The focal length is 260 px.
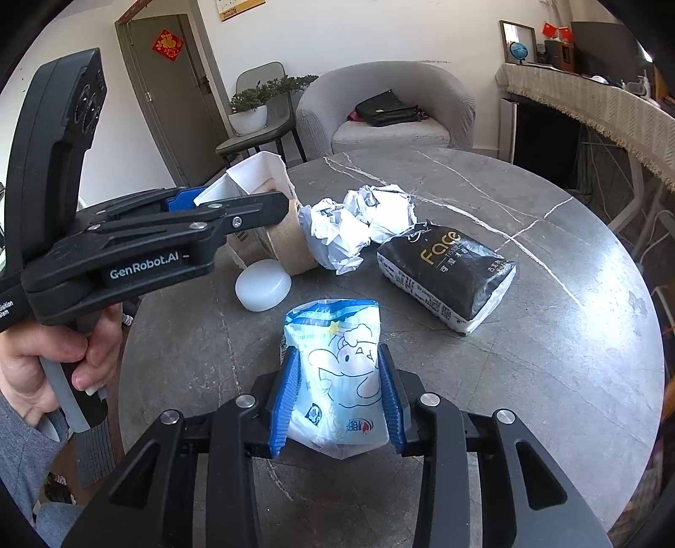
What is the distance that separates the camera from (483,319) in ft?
0.418

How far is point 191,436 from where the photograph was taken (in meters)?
0.062

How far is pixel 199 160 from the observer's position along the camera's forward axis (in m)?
2.061

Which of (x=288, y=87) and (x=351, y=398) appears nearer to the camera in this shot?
(x=351, y=398)

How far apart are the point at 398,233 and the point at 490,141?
162.9cm

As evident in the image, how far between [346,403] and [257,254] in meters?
0.140

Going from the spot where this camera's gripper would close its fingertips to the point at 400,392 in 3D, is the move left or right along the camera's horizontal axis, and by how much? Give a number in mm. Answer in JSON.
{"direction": "right", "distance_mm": 21}

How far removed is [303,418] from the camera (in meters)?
0.097

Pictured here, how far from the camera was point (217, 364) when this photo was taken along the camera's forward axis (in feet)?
0.483

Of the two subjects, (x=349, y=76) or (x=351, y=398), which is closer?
(x=351, y=398)

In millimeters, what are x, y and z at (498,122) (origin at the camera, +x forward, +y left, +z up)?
(1110, -972, 975)

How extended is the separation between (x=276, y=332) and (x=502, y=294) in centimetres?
13.9

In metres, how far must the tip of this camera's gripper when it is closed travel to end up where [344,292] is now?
0.049

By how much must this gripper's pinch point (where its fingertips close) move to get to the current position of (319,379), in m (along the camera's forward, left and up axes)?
(-0.024, 0.008, -0.004)

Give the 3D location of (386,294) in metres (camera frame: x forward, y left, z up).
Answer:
(0.159, -0.031, -0.006)

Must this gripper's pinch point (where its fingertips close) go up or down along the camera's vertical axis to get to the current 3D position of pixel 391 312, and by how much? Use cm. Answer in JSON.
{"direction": "up", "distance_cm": 2.0}

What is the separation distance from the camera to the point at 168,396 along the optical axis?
0.135 meters

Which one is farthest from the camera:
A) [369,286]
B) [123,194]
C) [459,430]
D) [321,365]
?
[123,194]

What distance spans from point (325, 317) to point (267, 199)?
0.230ft

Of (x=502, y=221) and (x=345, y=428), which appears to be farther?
(x=502, y=221)

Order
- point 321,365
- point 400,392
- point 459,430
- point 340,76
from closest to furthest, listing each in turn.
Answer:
point 459,430, point 400,392, point 321,365, point 340,76

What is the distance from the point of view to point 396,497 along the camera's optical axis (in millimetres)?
81

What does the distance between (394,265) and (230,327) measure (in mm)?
115

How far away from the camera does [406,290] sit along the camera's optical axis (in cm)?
14.8

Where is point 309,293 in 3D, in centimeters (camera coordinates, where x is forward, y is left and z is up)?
(17.3, 1.9, -0.6)

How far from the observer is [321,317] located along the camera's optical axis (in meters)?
0.119

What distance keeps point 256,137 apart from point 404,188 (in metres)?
1.157
